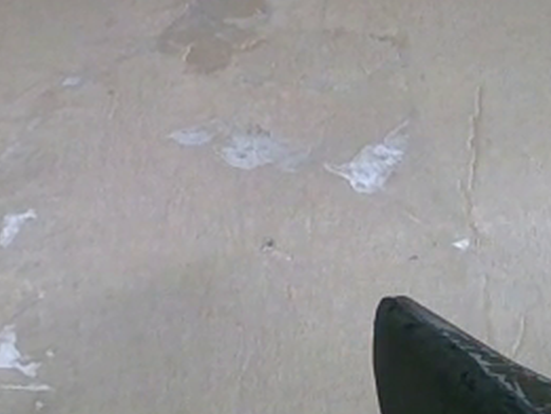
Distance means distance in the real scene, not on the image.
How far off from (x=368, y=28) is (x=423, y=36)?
18 mm

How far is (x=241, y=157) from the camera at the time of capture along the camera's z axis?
9.78 inches

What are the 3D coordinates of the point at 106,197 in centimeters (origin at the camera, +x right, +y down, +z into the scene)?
(-5.0, -0.3, 23.9)

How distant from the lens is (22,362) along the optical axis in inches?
8.54

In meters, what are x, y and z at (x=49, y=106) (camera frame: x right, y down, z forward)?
(-0.071, -0.031, 0.250)

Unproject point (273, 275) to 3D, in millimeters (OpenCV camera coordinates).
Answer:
(-1, 19, 234)

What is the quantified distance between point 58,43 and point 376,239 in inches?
4.69

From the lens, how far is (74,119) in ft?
0.818

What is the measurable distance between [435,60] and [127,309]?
4.97 inches

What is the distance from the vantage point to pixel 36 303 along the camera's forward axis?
22.4 centimetres

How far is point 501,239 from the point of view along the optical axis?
0.802 ft

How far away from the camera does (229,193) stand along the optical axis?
243 millimetres

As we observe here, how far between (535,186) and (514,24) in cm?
5.9

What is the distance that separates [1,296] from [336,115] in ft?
0.375

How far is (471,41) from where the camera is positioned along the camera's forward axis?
0.273 m

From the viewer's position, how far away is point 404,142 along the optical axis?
0.255 m

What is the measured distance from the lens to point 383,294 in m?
0.234
